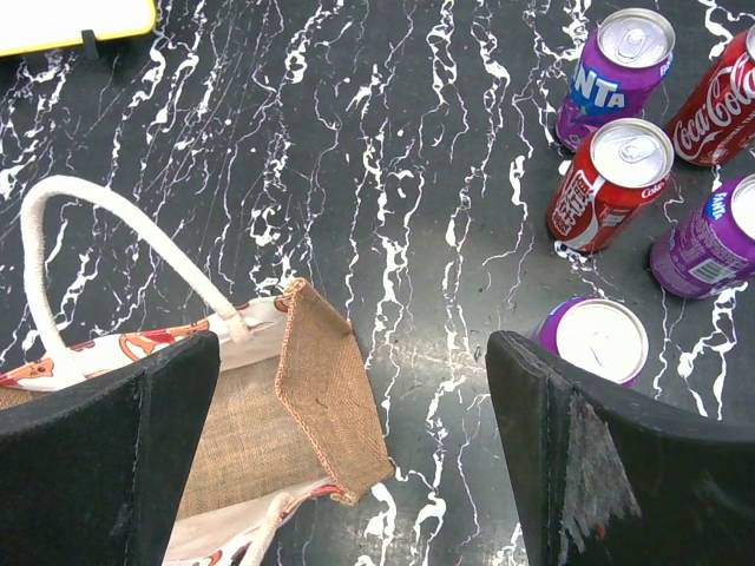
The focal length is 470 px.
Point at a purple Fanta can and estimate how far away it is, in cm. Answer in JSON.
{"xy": [625, 61], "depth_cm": 33.6}
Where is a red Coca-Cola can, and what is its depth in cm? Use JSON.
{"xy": [619, 170], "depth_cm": 31.1}
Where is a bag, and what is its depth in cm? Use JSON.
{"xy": [281, 377], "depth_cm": 25.6}
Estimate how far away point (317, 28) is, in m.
0.52
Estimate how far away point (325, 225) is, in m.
0.45
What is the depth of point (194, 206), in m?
0.47
